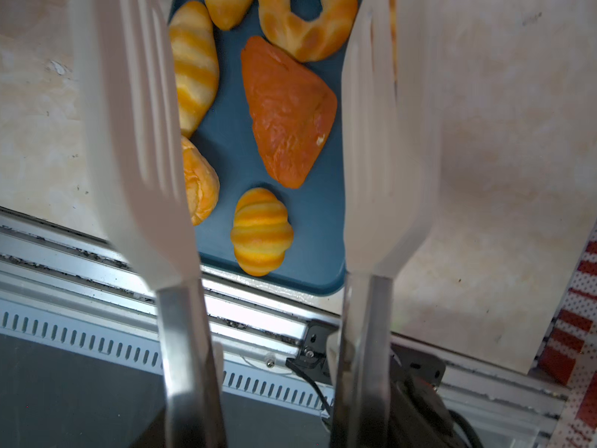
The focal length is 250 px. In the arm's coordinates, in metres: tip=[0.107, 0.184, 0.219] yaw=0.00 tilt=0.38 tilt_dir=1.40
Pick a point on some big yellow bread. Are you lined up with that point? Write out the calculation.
Big yellow bread: at (262, 234)
Where the gripper would land: (267, 255)
Error right in the picture ≈ -0.004 m
Error up in the picture ≈ 0.021 m
Picture right, in the arm's axes = (cos(yaw), sin(yaw)) = (cos(0.00), sin(0.00)) = (1.000, 0.000)
Picture up, in the arm's axes = (-sin(yaw), cos(yaw)) = (0.000, 1.000)
Move = error right · picture right + error up · picture up = -0.004 · (1.000, 0.000) + 0.021 · (0.000, 1.000) = (-0.004, 0.021) m
Goal = tip + move = (0.107, 0.184) + (-0.004, 0.021) = (0.103, 0.205) m
Length of the move = √((-0.004)² + 0.021²) = 0.021 m
Lined up (within 0.02 m)? 0.021 ≥ 0.02, so no
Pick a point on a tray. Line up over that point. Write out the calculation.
Tray: at (312, 269)
Where the gripper would land: (267, 255)
Error right in the picture ≈ 0.057 m
Error up in the picture ≈ -0.028 m
Picture right, in the arm's axes = (cos(yaw), sin(yaw)) = (cos(0.00), sin(0.00)) = (1.000, 0.000)
Picture up, in the arm's axes = (-sin(yaw), cos(yaw)) = (0.000, 1.000)
Move = error right · picture right + error up · picture up = 0.057 · (1.000, 0.000) + (-0.028) · (0.000, 1.000) = (0.057, -0.028) m
Goal = tip + move = (0.107, 0.184) + (0.057, -0.028) = (0.164, 0.156) m
Length of the move = √(0.057² + (-0.028)²) = 0.064 m
Lined up already (within 0.02 m)? 0.064 ≥ 0.02, so no
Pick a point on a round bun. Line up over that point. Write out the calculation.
Round bun: at (310, 41)
Where the gripper would land: (267, 255)
Error right in the picture ≈ 0.046 m
Error up in the picture ≈ 0.205 m
Picture right, in the arm's axes = (cos(yaw), sin(yaw)) = (cos(0.00), sin(0.00)) = (1.000, 0.000)
Picture up, in the arm's axes = (-sin(yaw), cos(yaw)) = (0.000, 1.000)
Move = error right · picture right + error up · picture up = 0.046 · (1.000, 0.000) + 0.205 · (0.000, 1.000) = (0.046, 0.205) m
Goal = tip + move = (0.107, 0.184) + (0.046, 0.205) = (0.153, 0.389) m
Length of the move = √(0.046² + 0.205²) = 0.210 m
Lined up already (within 0.02 m)? 0.210 ≥ 0.02, so no
